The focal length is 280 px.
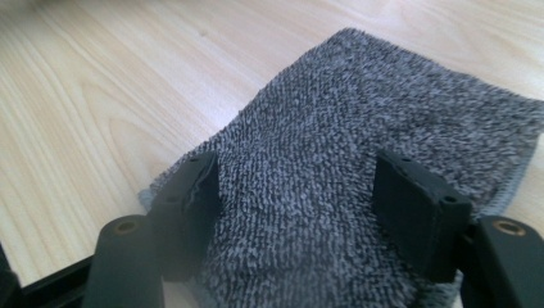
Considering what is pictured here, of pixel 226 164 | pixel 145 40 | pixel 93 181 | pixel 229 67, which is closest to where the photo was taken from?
pixel 226 164

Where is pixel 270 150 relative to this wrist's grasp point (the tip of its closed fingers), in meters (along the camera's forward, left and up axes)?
(0.006, 0.009, 0.008)

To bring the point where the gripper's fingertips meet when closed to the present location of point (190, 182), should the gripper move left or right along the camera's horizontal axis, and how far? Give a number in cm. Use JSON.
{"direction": "left", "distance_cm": 3.1}

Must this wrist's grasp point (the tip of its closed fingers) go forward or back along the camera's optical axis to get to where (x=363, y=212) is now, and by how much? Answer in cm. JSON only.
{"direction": "back", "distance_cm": 1.9}

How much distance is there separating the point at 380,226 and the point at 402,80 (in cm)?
7.9

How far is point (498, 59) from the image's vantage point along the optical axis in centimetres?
15.3

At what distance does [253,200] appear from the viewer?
3.94 inches

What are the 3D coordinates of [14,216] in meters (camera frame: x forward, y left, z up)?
(0.133, 0.123, -0.030)

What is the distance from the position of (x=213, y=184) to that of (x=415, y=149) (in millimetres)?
77

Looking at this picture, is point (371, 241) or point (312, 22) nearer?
point (371, 241)

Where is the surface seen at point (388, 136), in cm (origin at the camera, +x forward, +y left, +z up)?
(11.2, -4.7, 0.7)

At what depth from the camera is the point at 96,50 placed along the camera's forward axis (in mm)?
191

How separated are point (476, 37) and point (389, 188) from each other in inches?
5.52

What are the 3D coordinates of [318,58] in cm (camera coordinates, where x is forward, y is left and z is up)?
(16.0, -2.7, 5.5)

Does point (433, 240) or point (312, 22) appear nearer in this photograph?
point (433, 240)

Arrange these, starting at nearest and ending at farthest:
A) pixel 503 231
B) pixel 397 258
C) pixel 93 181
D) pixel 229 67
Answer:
1. pixel 503 231
2. pixel 397 258
3. pixel 93 181
4. pixel 229 67

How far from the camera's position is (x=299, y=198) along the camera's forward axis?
0.10 meters

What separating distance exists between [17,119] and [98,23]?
9.1cm

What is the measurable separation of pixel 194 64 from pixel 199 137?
5.6cm

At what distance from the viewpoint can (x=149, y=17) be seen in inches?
8.04

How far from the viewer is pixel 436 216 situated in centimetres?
6.5

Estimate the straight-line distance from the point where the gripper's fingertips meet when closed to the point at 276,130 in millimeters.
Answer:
23

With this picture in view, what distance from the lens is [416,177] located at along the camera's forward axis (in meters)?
0.07

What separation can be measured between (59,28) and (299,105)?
0.658ft

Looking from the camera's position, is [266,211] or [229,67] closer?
[266,211]

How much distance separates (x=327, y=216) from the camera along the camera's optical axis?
94mm

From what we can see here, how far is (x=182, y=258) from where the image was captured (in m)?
0.07
